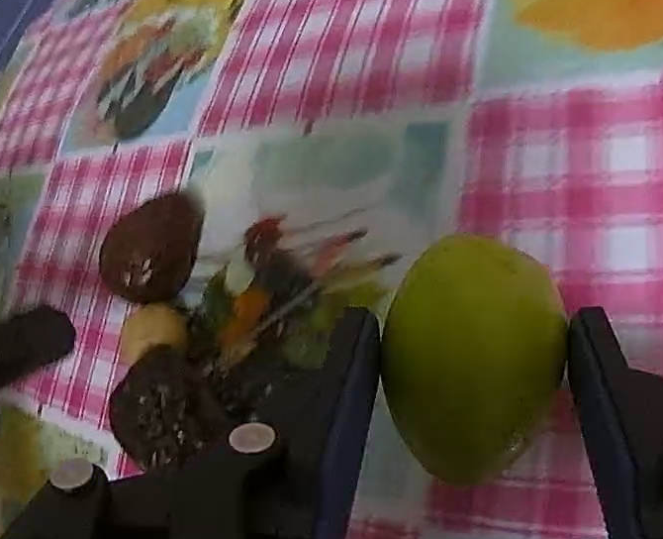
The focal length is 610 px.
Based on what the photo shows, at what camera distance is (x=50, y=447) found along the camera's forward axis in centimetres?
23.9

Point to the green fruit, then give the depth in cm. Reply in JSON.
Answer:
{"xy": [473, 355], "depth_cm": 10.9}

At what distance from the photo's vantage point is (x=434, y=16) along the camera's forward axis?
0.660ft

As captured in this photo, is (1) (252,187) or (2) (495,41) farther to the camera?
(1) (252,187)

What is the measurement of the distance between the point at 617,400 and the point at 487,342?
0.030 m

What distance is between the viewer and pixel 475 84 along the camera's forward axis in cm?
18.0

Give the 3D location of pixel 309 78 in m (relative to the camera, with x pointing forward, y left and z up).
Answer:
(0.223, 0.010, 0.071)

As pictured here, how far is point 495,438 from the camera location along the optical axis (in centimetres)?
11.2

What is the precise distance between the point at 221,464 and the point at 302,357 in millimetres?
107

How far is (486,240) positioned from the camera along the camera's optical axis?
0.121 metres

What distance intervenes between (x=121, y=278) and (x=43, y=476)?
0.107 meters

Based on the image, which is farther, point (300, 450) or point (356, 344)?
point (356, 344)

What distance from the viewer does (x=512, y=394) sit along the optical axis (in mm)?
108

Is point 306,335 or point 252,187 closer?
point 306,335

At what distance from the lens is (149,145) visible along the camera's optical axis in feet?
0.880

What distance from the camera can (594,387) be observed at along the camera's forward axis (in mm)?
90

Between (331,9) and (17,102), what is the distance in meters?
0.280

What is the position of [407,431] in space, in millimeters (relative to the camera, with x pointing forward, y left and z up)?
(122, -14, -34)
